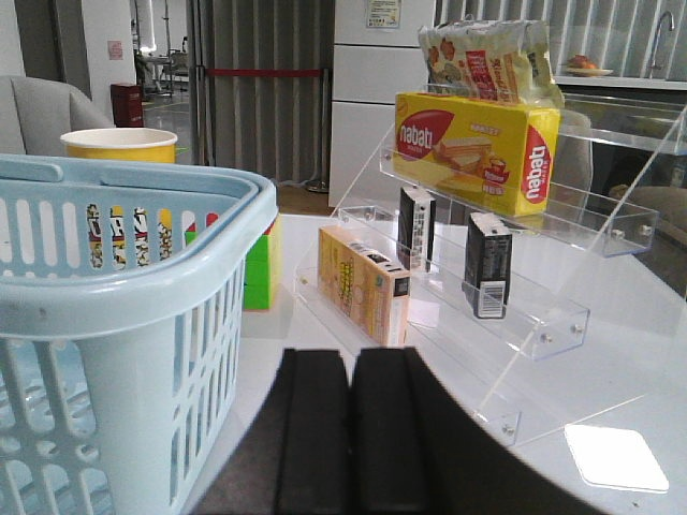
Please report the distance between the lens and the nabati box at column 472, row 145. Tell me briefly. Around 0.485 m.
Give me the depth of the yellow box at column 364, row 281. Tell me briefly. 0.519 m, roughly.
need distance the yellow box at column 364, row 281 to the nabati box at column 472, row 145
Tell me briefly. Estimated: 0.164 m.
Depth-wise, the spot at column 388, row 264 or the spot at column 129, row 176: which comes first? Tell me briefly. The spot at column 129, row 176.
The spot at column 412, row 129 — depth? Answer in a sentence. It's roughly 0.563 m from the lens.
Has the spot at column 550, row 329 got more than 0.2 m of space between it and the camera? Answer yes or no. yes
